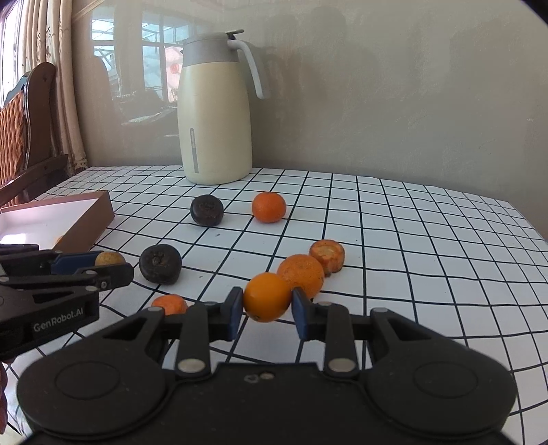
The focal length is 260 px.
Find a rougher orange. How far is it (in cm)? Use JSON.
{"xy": [303, 274], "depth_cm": 19.5}
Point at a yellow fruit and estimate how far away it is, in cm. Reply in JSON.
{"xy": [109, 258], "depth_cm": 16.7}
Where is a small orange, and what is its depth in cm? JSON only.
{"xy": [170, 304], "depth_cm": 17.4}
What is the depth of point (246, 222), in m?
0.326
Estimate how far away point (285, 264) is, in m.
0.205
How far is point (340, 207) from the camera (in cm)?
35.4
